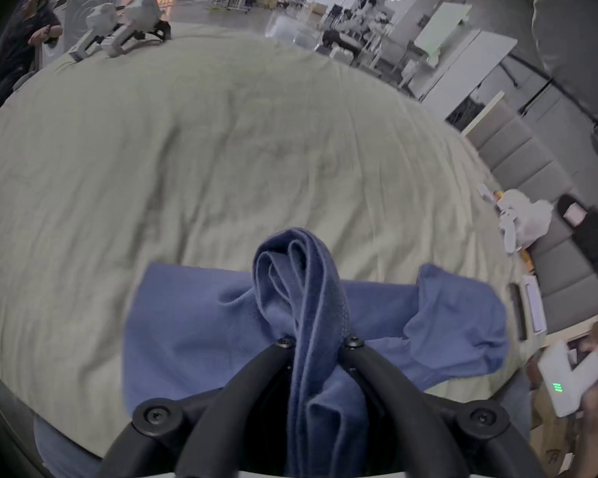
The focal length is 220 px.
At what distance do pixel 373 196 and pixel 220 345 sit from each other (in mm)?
276

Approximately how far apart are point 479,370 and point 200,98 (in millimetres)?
598

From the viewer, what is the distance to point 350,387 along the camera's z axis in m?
0.072

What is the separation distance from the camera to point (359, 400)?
6.7 centimetres

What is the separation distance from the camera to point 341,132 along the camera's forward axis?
372mm

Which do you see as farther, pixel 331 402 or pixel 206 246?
pixel 206 246

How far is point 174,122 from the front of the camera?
0.247 metres

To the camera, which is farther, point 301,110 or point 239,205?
point 301,110

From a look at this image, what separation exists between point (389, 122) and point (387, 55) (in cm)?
496.9

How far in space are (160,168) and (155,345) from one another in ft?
0.603

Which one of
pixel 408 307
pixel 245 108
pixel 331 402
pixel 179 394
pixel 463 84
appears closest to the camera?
pixel 331 402

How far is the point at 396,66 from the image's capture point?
3245 millimetres

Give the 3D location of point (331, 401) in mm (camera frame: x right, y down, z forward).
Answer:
(11, 63, 68)

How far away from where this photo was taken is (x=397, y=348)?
189 mm

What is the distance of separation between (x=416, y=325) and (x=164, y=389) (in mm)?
249

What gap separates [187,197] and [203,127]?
0.125 meters

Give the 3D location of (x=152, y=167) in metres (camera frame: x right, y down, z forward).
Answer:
(-0.170, -0.079, 0.206)

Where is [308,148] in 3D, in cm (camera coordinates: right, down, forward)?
(1.3, -13.7, 31.0)

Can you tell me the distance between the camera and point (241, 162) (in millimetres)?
252

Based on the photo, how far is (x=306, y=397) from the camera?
73 millimetres

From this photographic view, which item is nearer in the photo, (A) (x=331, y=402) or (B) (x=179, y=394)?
(A) (x=331, y=402)

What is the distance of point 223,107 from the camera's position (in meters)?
0.293

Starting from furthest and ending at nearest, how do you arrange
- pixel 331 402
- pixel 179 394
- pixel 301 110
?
pixel 301 110, pixel 179 394, pixel 331 402
